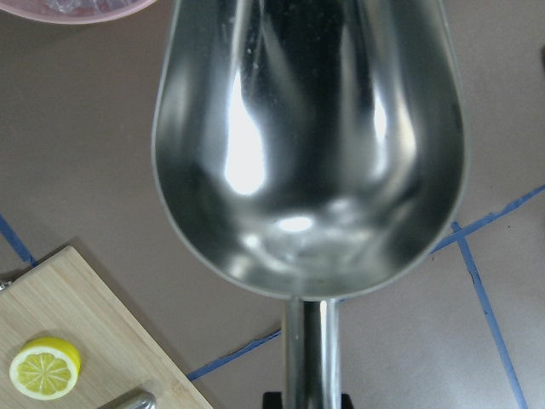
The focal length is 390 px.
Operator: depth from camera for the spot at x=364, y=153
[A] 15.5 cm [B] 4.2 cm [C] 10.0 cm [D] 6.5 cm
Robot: A
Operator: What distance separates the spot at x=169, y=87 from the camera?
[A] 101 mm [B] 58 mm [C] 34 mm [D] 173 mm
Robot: D
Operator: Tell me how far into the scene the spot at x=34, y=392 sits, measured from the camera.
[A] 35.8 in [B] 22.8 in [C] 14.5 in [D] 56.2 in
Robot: C
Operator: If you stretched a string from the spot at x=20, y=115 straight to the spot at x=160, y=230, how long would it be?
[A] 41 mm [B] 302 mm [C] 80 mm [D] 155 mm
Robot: D
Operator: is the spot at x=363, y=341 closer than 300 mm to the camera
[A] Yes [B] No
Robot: B
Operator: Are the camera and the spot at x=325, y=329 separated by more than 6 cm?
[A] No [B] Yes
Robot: B
